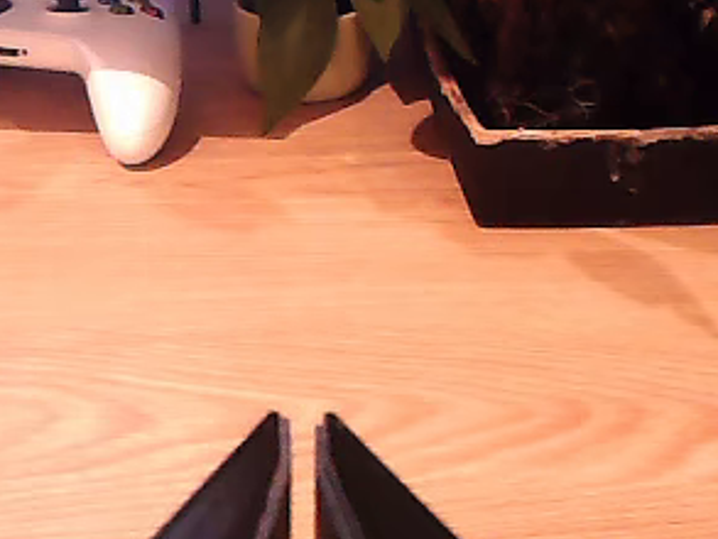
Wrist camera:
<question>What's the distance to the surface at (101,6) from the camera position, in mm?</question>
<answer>494</answer>
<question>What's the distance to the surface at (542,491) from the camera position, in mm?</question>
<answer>316</answer>
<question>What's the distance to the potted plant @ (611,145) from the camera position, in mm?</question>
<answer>404</answer>
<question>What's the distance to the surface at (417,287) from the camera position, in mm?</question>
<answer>394</answer>
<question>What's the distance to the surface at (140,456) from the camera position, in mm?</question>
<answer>321</answer>
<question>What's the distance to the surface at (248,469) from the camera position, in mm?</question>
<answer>114</answer>
